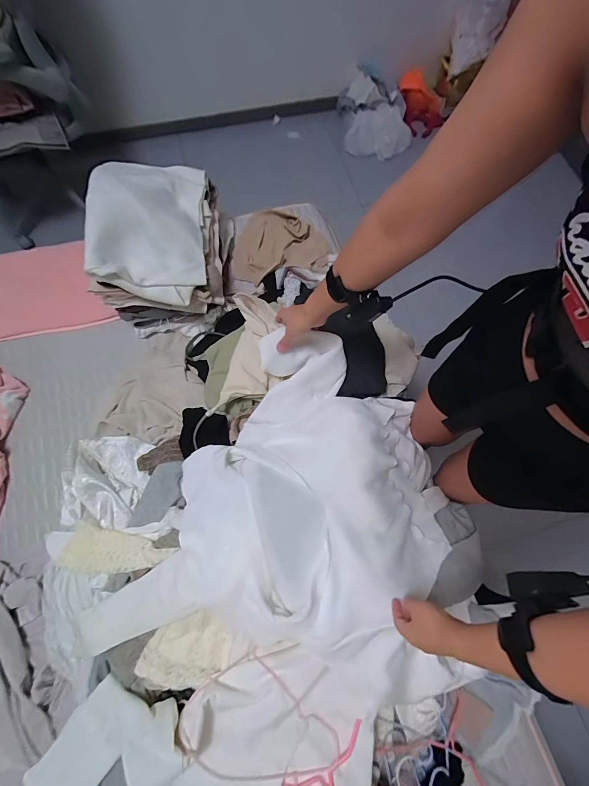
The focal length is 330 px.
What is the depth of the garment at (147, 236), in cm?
74.6
